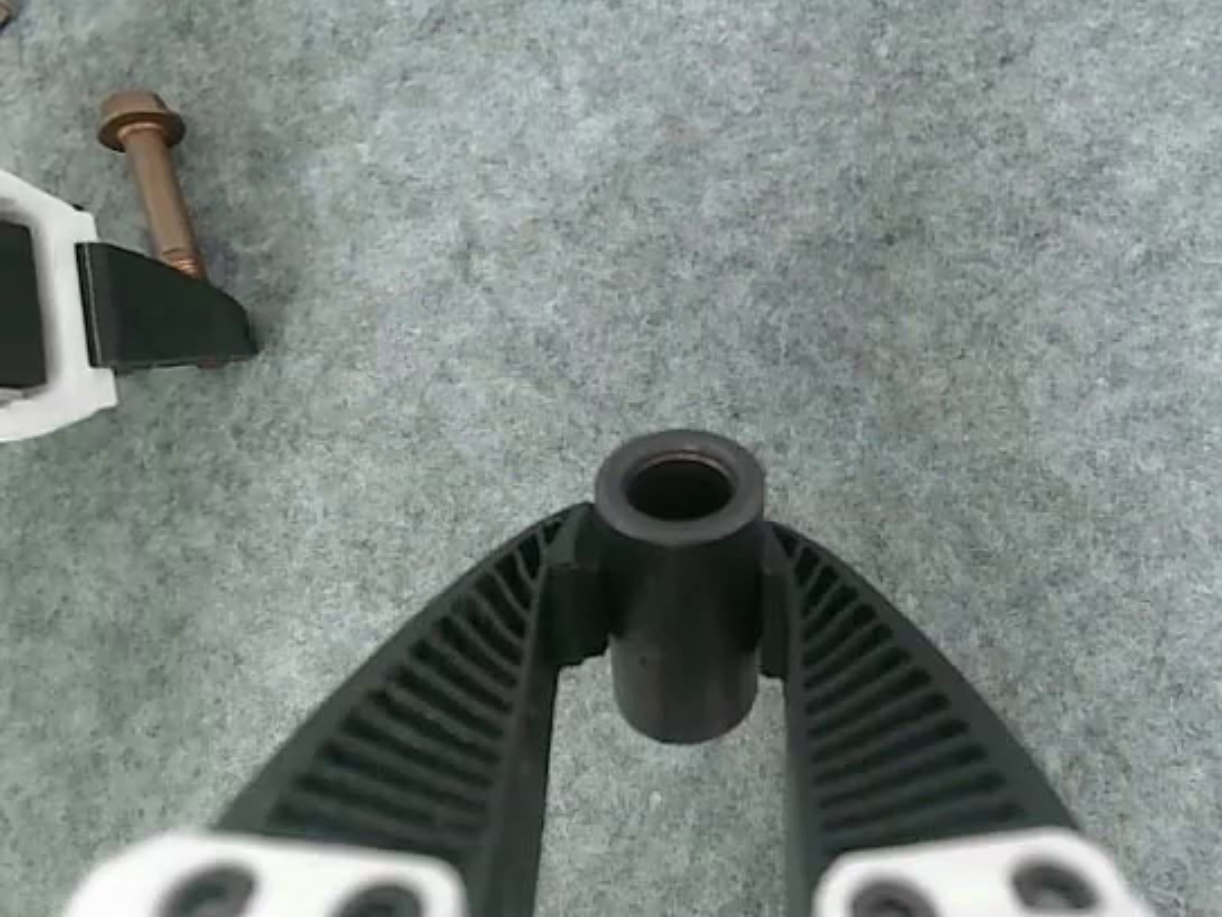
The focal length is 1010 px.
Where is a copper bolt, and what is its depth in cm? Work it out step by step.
Location: (142, 129)
Edge pixels: (122, 92), (197, 243)
Size in the image = sqrt((197 - 122)**2 + (243 - 92)**2) = 169 px
Physical size ~ 4.4 cm
Depth = focal length * physical size / size in the image = 1010 * 4.4 / 169 = 26.3 cm
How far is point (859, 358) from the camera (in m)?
0.245
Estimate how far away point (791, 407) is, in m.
0.244
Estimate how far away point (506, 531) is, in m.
0.244
